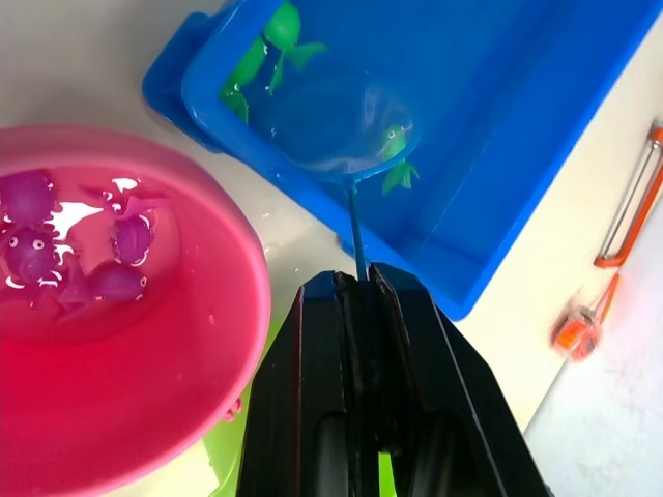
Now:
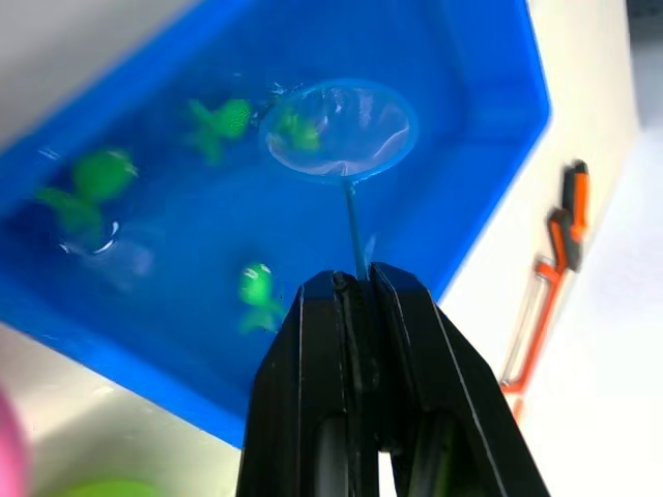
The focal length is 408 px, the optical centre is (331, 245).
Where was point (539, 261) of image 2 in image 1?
[654, 127]
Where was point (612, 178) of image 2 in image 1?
out of view
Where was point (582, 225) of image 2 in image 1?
out of view
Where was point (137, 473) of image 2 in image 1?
hidden
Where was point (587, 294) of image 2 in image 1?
out of view
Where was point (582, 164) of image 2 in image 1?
out of view
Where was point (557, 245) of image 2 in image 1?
out of view
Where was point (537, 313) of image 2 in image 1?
[646, 183]
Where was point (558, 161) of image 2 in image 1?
out of view
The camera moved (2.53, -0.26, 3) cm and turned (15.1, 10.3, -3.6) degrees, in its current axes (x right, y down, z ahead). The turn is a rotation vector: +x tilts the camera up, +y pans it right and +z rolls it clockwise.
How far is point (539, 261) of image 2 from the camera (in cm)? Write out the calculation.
Match in image 1: (654, 127)
Lens distortion: small
Without the rotation = (654, 127) rotated by (-15.1, -10.3, 3.6) degrees = (543, 260)
Parallax in x = 543 - 539 = 4 px, too small to triangulate
Depth by eye ≈ 46.8 cm
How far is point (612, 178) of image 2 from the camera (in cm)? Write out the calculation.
Match in image 1: out of view, so can't triangulate
Depth by eye ≈ 59.0 cm
